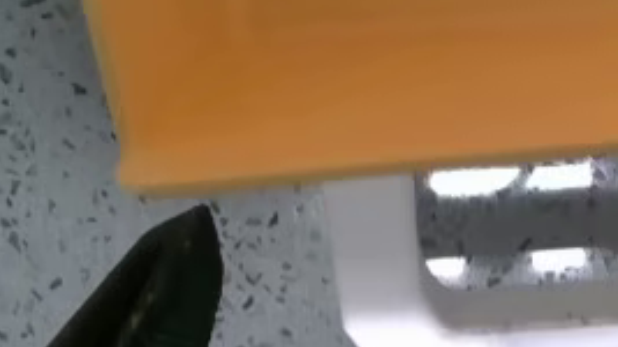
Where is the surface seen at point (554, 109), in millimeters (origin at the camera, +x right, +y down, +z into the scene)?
(31, -8, 92)

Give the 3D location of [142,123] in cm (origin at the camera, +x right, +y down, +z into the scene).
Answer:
(-1.9, -0.6, 9.6)

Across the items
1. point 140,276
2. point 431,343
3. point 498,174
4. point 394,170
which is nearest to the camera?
point 394,170

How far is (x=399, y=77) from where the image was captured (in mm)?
115

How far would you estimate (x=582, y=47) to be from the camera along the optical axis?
11.9cm

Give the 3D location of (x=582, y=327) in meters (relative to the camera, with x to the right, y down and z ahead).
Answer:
(0.049, 0.027, 0.127)

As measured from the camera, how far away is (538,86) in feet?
0.337

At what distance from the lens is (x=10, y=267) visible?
0.566 feet

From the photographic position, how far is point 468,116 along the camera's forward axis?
0.094 metres

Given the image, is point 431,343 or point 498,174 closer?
point 431,343

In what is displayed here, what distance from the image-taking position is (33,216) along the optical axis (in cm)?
16.7

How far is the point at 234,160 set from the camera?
3.54 inches

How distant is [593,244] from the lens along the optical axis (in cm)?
15.5

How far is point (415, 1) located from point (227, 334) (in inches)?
3.35

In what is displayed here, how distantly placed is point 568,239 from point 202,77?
0.277ft

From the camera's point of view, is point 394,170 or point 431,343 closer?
point 394,170

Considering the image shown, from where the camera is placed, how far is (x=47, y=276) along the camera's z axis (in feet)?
0.565

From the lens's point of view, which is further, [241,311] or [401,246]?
[241,311]

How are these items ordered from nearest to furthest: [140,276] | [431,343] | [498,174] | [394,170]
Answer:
[394,170], [140,276], [431,343], [498,174]

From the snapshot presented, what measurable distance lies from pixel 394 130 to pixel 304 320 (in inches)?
3.41

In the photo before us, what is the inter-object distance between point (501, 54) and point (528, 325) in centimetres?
4.8

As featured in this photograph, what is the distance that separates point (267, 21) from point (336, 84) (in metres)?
0.034

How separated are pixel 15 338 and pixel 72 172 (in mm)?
45
